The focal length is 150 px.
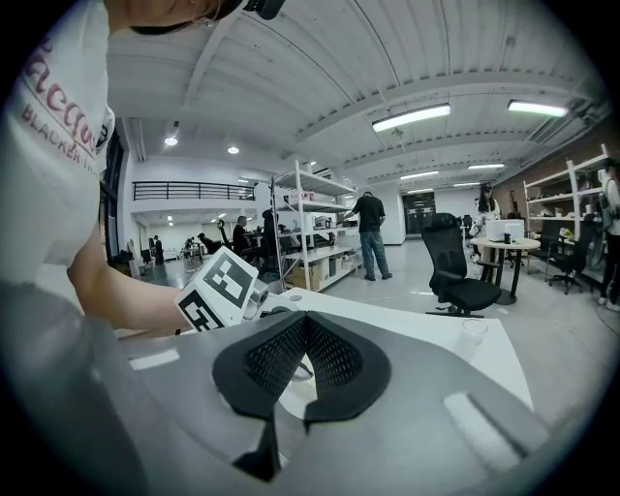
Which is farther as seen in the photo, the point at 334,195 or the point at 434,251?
the point at 334,195

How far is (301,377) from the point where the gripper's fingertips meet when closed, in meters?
0.198

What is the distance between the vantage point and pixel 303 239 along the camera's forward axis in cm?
175.8

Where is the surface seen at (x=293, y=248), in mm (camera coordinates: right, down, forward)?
(-358, 59, 2869)

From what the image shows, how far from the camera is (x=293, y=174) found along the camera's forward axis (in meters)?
1.777

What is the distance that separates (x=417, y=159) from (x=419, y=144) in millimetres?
1003

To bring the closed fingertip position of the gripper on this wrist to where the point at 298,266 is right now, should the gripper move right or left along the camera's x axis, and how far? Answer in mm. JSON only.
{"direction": "left", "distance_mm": 160}

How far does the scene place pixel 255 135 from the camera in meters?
2.034

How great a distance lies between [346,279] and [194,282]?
2.708 meters

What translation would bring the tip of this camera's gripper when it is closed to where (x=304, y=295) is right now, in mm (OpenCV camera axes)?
(-19, 153, 469)

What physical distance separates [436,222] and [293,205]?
5.440 feet

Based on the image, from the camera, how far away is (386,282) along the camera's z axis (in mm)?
2307

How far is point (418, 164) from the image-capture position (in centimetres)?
344.4

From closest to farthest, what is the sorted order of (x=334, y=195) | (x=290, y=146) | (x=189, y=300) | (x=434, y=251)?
(x=189, y=300) < (x=434, y=251) < (x=290, y=146) < (x=334, y=195)

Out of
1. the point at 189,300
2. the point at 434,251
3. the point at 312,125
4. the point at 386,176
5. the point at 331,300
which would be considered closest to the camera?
the point at 189,300

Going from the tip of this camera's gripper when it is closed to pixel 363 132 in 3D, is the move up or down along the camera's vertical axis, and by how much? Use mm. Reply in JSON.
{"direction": "up", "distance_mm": 2178}

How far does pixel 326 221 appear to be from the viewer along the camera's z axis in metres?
2.417

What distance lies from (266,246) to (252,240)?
99.0 centimetres

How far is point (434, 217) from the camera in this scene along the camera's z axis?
1.140m

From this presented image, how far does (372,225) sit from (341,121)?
1703mm

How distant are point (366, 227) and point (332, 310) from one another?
2.226 m

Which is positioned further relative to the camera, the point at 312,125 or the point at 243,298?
the point at 312,125

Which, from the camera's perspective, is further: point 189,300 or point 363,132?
point 363,132

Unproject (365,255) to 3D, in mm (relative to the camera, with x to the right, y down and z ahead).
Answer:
(951, 170, 2456)

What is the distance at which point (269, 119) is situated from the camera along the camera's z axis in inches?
69.29

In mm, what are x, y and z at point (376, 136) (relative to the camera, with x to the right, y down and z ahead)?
(1284, -2159, 2346)

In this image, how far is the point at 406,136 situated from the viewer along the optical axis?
87.39 inches
